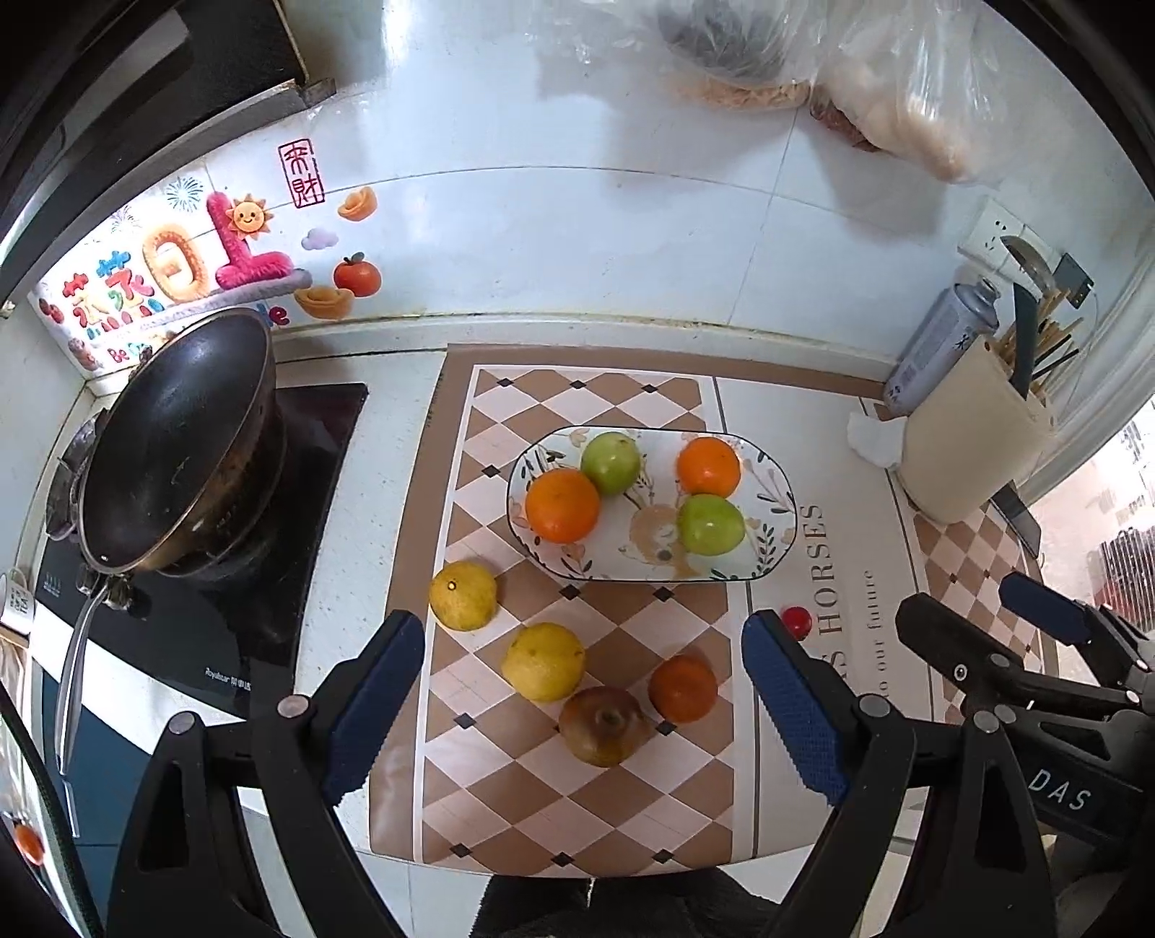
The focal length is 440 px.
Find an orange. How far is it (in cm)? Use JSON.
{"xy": [563, 503], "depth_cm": 35.9}
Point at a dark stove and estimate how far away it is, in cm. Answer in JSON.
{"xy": [218, 636], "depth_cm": 32.6}
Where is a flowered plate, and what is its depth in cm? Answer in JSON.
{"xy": [632, 545], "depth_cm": 39.7}
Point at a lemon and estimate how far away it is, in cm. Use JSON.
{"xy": [543, 666], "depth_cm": 29.8}
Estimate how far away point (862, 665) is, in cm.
35.0
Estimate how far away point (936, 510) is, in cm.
41.5
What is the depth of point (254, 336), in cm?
34.0
